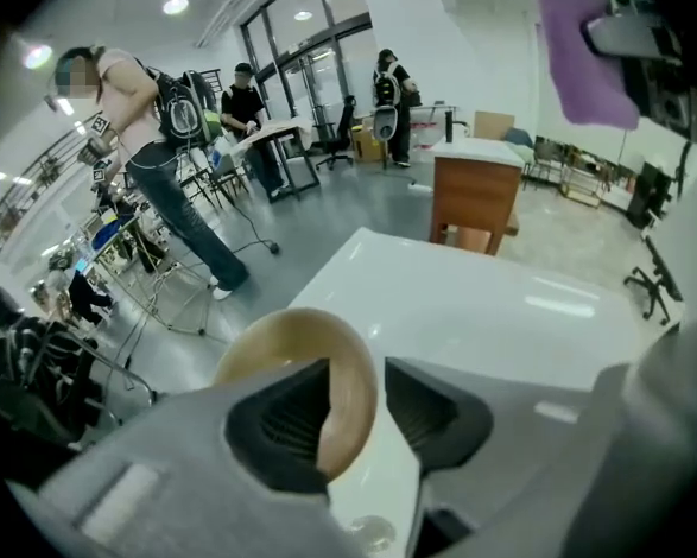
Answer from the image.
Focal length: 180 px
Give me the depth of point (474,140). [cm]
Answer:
Around 79.4 centimeters.
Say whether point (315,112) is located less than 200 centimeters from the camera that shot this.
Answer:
No.
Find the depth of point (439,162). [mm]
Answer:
Point (439,162) sits about 662 millimeters away.
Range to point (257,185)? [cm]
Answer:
It's about 301.3 centimeters away.
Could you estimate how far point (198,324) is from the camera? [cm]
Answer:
Somewhere near 91.3 centimeters.
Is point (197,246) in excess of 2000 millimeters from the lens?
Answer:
No.
